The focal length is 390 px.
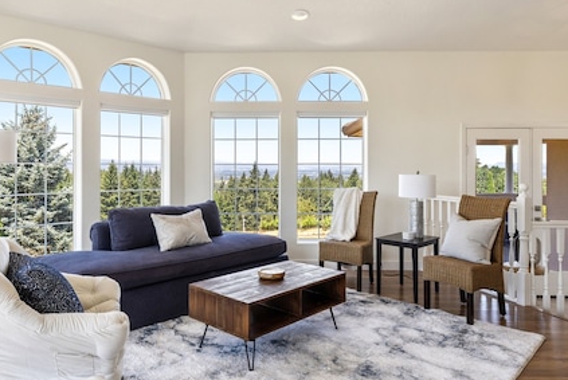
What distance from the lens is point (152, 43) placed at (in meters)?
4.62

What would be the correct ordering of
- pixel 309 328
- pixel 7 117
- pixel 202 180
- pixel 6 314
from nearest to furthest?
pixel 6 314, pixel 309 328, pixel 7 117, pixel 202 180

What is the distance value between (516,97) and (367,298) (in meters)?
3.35

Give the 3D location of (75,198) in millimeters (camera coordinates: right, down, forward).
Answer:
(-2357, 90, 4201)

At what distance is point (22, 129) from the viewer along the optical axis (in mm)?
3833

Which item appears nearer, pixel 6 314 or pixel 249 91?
pixel 6 314

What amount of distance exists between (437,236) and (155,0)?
3.86 m

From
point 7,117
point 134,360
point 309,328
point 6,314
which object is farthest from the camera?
point 7,117

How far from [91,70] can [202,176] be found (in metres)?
1.82

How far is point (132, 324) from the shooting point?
9.89 ft

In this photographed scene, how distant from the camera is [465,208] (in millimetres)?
4013

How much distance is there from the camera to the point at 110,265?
2.93m

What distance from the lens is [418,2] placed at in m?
3.78

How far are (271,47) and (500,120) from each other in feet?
10.1

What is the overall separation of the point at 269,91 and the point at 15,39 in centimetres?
292

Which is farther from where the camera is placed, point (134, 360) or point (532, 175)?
point (532, 175)

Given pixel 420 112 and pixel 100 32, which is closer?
pixel 100 32

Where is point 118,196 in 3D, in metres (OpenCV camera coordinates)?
(-2.02, 0.08, 4.58)

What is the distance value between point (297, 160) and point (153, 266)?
261 cm

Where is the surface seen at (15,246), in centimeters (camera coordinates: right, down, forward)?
(-160, 34, 219)

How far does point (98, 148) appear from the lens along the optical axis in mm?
4317

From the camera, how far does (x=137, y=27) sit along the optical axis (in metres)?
4.11

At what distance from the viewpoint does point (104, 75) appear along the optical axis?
172 inches
